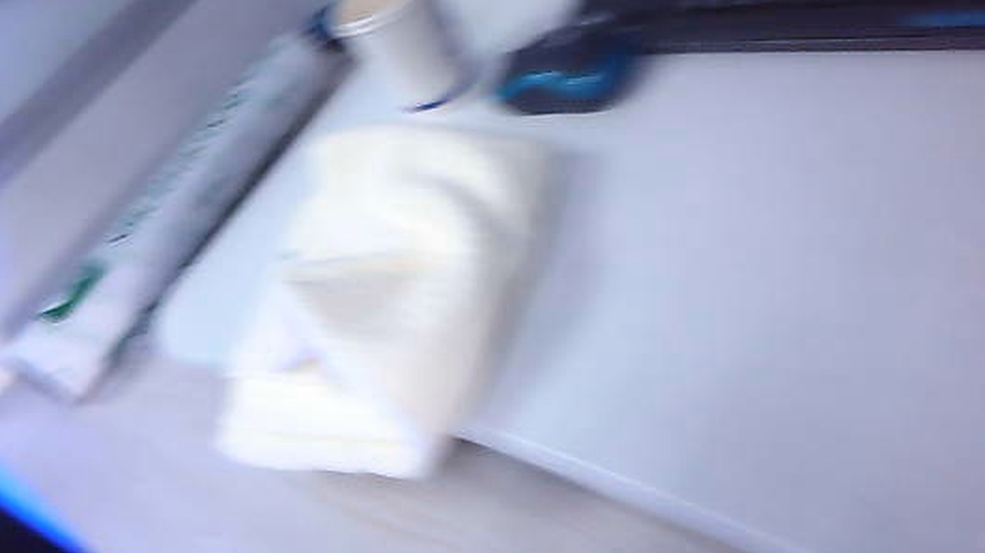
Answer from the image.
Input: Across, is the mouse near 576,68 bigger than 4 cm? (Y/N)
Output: Y.
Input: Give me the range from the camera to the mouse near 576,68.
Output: 49.9 cm.
